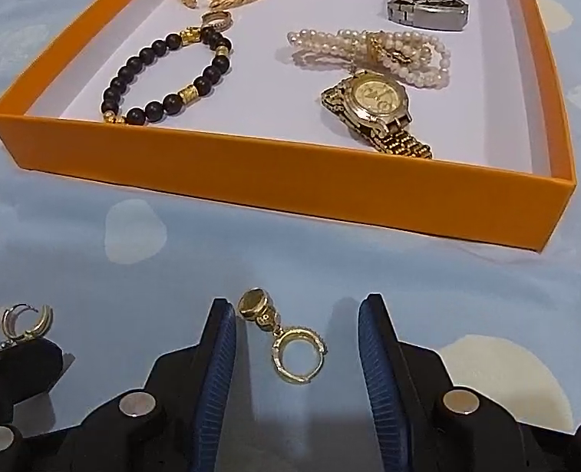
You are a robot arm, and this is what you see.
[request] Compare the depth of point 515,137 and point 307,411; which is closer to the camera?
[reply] point 307,411
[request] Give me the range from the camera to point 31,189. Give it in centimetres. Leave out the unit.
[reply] 17.6
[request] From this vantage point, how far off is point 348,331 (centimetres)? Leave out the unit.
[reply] 12.7
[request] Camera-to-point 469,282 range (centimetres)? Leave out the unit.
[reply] 13.0
